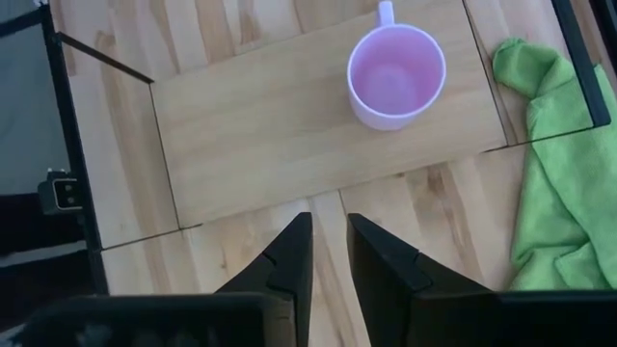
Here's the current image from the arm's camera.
1. If the robot picked up the pink cup at (x=397, y=61), would it need to carry it left or right to reach the green cloth at (x=564, y=246)? Return JSON.
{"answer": "right"}
2. Compared to the pink cup at (x=397, y=61), which way vertically is the green cloth at (x=564, y=246) in the image, down or up? Return JSON.
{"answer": "down"}
